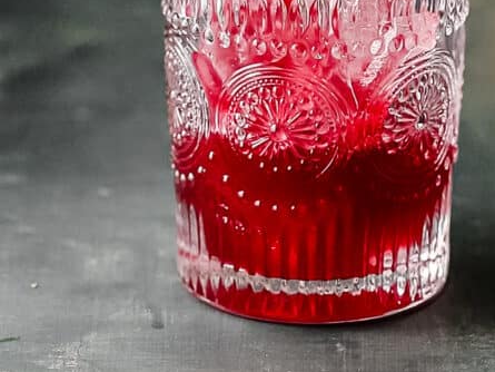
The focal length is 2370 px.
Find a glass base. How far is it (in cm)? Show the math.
Location: (315, 291)
Endpoints: (182, 282), (441, 291)
Span in the image = sqrt((441 - 182)^2 + (291 - 282)^2) = 259 px
Real span: about 6.3 cm
Depth = focal length * real span / span in the image = 2370 * 6.3 / 259 = 57.6 cm
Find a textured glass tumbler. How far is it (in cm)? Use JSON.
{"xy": [315, 91], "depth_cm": 56.6}
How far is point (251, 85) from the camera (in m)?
0.569
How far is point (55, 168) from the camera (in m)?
0.660
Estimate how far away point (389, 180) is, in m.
0.576
